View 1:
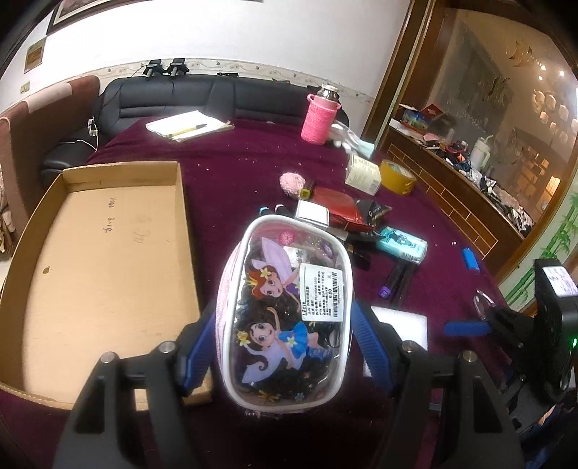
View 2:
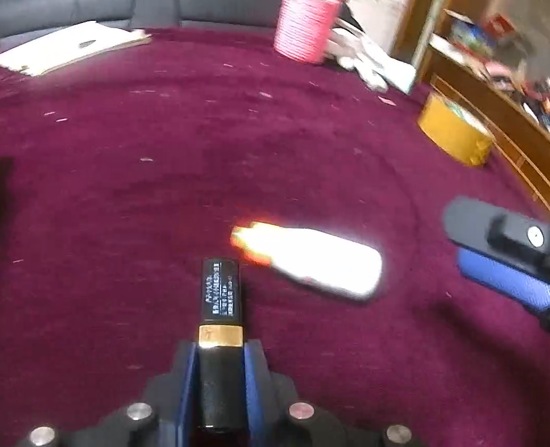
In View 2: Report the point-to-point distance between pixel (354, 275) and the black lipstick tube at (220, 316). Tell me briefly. approx 2.6 inches
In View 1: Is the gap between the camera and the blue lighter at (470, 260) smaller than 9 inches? No.
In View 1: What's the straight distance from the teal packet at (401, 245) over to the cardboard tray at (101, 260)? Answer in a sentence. My estimate is 15.0 inches.
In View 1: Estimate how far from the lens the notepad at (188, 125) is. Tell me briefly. Approximately 19.3 inches.
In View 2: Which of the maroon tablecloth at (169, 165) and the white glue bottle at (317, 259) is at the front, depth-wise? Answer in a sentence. The white glue bottle is the nearer one.
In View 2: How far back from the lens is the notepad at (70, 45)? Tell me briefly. Maybe 13.8 inches.
